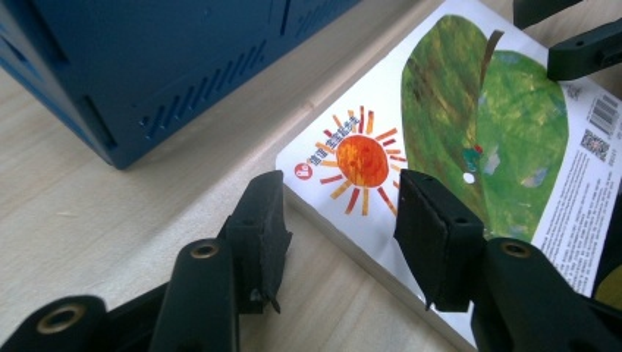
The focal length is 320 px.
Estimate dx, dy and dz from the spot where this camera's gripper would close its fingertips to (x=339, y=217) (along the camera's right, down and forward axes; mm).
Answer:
(1, 8, 6)

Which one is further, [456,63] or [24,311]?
[456,63]

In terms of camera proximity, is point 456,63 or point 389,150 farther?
point 456,63

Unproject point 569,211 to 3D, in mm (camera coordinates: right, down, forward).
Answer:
(114, 16, 140)

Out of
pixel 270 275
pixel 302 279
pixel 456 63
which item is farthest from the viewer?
pixel 456 63

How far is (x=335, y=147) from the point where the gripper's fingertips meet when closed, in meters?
0.026

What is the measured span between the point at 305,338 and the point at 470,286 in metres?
0.059

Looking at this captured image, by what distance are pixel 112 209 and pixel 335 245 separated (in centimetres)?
8.1

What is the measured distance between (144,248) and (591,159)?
20.3 centimetres

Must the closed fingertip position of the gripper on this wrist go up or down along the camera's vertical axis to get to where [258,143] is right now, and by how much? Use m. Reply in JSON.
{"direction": "up", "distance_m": 0.021}

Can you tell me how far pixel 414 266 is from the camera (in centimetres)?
8.7

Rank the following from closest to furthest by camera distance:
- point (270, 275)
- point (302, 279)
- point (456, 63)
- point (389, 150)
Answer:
point (270, 275) < point (302, 279) < point (389, 150) < point (456, 63)

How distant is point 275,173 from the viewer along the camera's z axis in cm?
9.5

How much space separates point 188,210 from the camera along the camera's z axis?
0.117 m

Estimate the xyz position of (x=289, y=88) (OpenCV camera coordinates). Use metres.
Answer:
(-0.010, -0.041, 0.148)

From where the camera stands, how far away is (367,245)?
0.114 meters

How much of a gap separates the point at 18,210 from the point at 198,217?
0.057 metres

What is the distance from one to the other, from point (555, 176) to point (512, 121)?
3.3 cm

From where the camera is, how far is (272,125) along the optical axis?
0.453ft

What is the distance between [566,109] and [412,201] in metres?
0.141

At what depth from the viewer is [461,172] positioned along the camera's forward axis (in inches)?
5.09

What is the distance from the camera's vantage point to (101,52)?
0.241 feet

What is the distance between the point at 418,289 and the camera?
0.110 m

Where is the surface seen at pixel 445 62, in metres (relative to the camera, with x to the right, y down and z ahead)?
(0.071, -0.060, 0.168)

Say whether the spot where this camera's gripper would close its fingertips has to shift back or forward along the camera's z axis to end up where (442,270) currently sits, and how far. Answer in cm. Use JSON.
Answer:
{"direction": "back", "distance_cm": 4.1}

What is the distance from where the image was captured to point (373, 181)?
12.6 centimetres
